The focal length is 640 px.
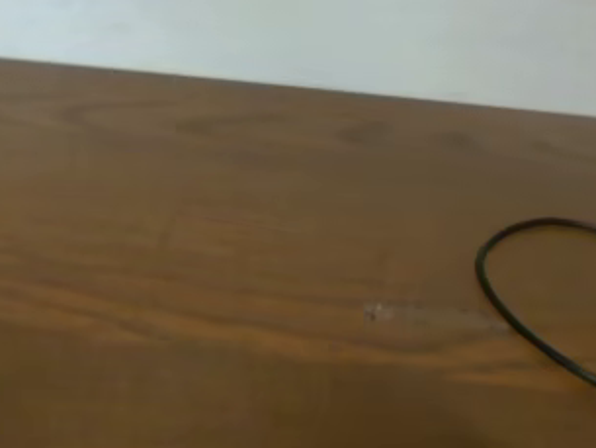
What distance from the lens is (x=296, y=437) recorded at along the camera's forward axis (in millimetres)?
288

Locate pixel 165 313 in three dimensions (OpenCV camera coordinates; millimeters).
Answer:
(-71, 48, 343)

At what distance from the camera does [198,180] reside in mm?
456

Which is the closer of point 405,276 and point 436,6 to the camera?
point 405,276

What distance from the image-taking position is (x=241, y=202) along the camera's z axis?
43.7 cm

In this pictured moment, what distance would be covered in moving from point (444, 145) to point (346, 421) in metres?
0.299

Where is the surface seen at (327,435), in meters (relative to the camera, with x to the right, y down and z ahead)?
(0.013, 0.094, 0.290)

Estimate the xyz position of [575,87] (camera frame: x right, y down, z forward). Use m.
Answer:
(0.263, -0.130, 0.592)

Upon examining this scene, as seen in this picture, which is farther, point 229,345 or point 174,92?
point 174,92

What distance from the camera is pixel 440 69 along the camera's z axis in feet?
1.944

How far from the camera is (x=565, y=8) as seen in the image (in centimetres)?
55.3

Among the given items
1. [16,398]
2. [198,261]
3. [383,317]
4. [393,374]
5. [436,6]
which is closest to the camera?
[16,398]

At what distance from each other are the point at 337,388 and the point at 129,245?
159mm

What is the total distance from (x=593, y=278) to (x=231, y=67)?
374 millimetres

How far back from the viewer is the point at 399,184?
0.473 m

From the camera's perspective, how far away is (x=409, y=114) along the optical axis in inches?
22.74

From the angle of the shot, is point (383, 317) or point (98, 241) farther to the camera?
point (98, 241)

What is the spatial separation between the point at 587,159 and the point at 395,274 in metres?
0.248

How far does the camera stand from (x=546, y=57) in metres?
0.579

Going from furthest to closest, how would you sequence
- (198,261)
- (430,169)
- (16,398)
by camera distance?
(430,169) > (198,261) > (16,398)

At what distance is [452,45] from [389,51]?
0.189 feet

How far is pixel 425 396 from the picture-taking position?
1.023 feet

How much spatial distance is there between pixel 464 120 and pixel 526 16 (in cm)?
10.7
